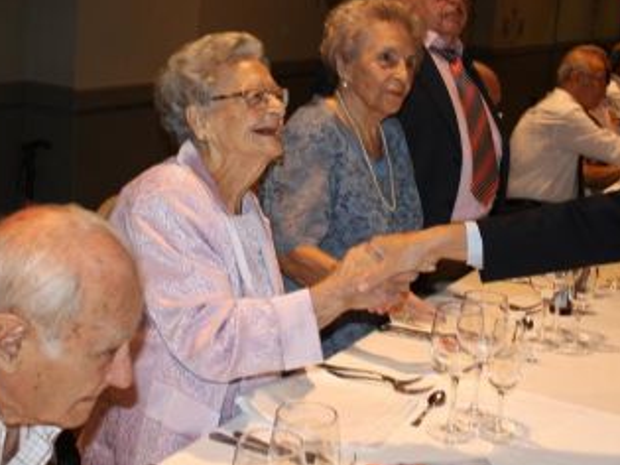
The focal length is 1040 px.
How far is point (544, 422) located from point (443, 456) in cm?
30

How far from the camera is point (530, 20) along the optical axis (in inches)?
449

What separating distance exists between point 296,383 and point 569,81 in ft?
12.7

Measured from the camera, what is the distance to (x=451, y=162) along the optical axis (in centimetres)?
377

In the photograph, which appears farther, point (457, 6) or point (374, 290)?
point (457, 6)

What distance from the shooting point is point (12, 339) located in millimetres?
1492

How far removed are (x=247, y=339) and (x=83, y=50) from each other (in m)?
2.51

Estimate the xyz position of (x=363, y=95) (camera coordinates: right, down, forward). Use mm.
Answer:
(161, -415, 3120)

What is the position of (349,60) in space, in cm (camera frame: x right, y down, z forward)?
(12, -52, 313)

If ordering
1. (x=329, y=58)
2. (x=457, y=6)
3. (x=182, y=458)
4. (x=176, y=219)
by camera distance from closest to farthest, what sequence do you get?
1. (x=182, y=458)
2. (x=176, y=219)
3. (x=329, y=58)
4. (x=457, y=6)

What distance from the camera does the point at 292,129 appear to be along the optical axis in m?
2.99

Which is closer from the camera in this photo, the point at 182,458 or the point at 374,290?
the point at 182,458

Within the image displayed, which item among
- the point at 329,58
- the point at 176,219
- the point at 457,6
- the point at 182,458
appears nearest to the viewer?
the point at 182,458

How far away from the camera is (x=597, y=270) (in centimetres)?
313

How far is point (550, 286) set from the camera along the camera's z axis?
9.88ft

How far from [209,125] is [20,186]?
7.25 ft

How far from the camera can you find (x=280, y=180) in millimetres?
2926

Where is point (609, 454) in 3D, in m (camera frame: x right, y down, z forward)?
(0.57, 0.42, 1.97)

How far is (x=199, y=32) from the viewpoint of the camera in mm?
5253

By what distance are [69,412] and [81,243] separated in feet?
0.84

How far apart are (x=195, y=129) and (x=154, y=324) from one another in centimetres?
50

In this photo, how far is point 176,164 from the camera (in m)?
2.36

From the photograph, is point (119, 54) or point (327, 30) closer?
point (327, 30)
